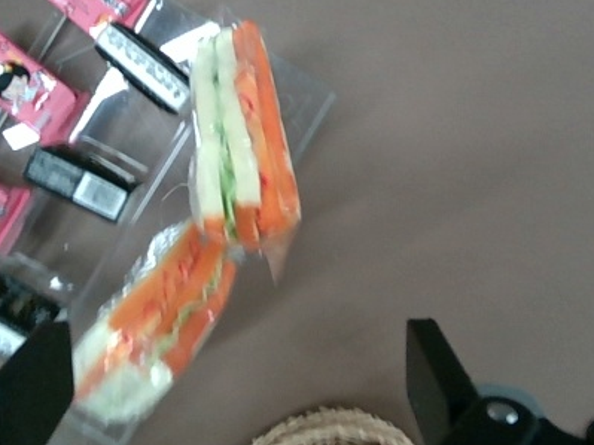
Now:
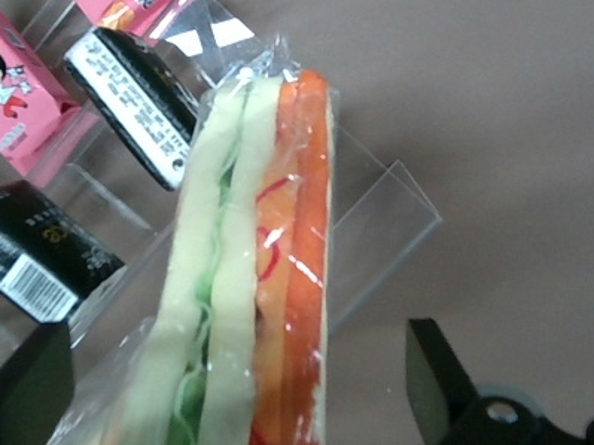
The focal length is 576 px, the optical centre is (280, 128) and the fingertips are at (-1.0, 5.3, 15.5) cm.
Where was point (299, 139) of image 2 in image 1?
[249, 53]
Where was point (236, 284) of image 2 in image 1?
[235, 121]
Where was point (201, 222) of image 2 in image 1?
[209, 101]
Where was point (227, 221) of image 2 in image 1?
[222, 96]
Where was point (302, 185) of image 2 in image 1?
[256, 73]
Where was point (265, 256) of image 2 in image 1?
[246, 107]
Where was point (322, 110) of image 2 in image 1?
[258, 39]
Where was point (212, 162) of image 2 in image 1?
[205, 73]
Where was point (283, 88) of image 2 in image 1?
[233, 32]
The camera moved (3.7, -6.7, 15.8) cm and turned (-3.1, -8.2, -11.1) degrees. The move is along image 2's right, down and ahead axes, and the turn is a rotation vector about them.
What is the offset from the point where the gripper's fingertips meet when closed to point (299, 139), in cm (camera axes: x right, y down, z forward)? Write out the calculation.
In image 1: (249, 53)
Lens distortion: small
Without the rotation = (249, 53) rotated by (3.1, 8.2, 11.1) degrees = (350, 24)
Disparity in y = 24 - 139 = -115 px
Pixels from centre = 24 - 128 = -104 px
Depth = (focal length * move down - pixels from centre * move ahead) / disparity = (576 * (-6.7) - (-104) * 15.8) / (-115) = (-3859.2 - (-1643.2)) / (-115) = -2216 / (-115) = 19.3 cm
Right of the camera = (x - centre x) * depth / focal length = (299 - 280) * 19.3 / 576 = 0.6 cm
Down from the camera = (y - centre y) * depth / focal length = (139 - 128) * 19.3 / 576 = 0.4 cm
Offset = (right, down, depth) - fingertips = (0.6, 0.4, 19.3) - (-1.0, 5.3, 15.5) = (1.6, -4.9, 3.8) cm
Between the fingers? no
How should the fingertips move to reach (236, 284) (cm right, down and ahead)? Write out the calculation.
In image 1: (235, 121)
Lens distortion: small
Without the rotation = (235, 121) rotated by (3.1, 8.2, 11.1) degrees = (322, 89)
Disparity in y = 89 - 284 = -195 px
Pixels from centre = 89 - 128 = -39 px
Depth = (focal length * move down - pixels from centre * move ahead) / disparity = (576 * (-6.7) - (-39) * 15.8) / (-195) = (-3859.2 - (-616.2)) / (-195) = -3243 / (-195) = 16.6 cm
Right of the camera = (x - centre x) * depth / focal length = (236 - 280) * 16.6 / 576 = -1.3 cm
Down from the camera = (y - centre y) * depth / focal length = (284 - 128) * 16.6 / 576 = 4.5 cm
Offset = (right, down, depth) - fingertips = (-1.3, 4.5, 16.6) - (-1.0, 5.3, 15.5) = (-0.3, -0.8, 1.1) cm
Between the fingers? maybe
